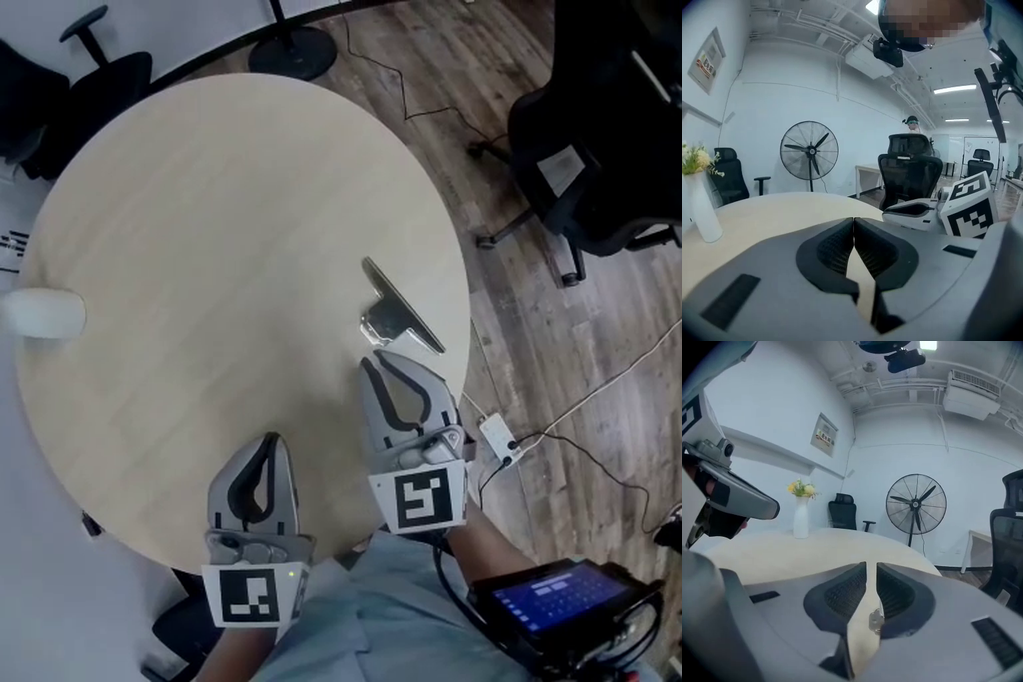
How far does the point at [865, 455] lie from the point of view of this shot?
6.1 ft

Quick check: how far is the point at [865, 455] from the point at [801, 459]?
4.0 ft

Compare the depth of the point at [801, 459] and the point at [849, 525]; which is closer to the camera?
the point at [801, 459]

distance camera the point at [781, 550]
1.3 ft

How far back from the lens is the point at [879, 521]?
5.8 ft

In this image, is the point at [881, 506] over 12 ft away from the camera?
no

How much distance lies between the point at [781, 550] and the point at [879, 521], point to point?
5.2 ft

